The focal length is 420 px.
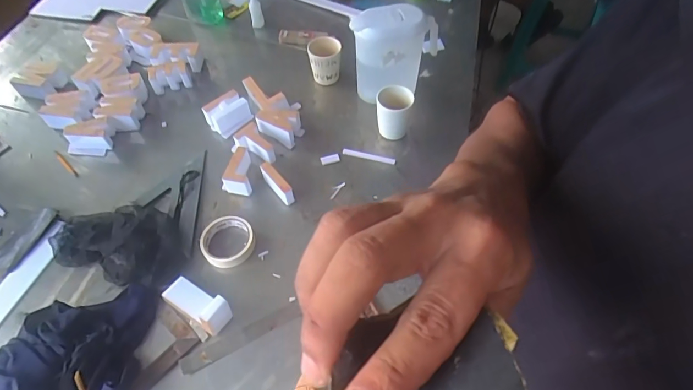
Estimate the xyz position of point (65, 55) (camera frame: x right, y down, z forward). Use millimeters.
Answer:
(-815, -402, 1224)

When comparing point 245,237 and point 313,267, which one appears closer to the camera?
point 313,267

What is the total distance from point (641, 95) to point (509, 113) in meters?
0.130

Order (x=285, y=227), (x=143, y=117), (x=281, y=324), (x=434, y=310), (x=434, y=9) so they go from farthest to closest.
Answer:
1. (x=434, y=9)
2. (x=143, y=117)
3. (x=285, y=227)
4. (x=281, y=324)
5. (x=434, y=310)

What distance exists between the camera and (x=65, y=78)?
1.078m

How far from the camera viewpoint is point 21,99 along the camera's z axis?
103.3 cm

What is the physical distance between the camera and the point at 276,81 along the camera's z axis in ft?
4.006

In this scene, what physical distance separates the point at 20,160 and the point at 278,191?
611 millimetres

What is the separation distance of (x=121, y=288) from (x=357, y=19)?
637 mm

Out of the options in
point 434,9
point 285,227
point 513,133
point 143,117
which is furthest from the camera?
point 434,9

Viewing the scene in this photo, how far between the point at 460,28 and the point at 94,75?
929 mm

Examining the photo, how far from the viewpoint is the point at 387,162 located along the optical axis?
0.861 metres

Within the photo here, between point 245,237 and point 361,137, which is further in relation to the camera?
point 361,137

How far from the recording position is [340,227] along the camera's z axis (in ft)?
0.545

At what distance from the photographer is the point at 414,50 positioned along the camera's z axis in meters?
0.864

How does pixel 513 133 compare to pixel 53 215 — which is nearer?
pixel 513 133

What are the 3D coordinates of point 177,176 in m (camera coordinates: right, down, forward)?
(-0.348, -0.038, 0.869)

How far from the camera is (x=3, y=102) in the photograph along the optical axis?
3.366ft

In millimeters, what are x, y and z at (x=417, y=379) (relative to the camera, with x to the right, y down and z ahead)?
(24, 62, 142)

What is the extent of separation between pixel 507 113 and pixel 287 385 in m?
0.479

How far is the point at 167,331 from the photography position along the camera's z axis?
670 millimetres

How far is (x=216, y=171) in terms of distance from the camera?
2.955 ft

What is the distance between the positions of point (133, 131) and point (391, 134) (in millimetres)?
586
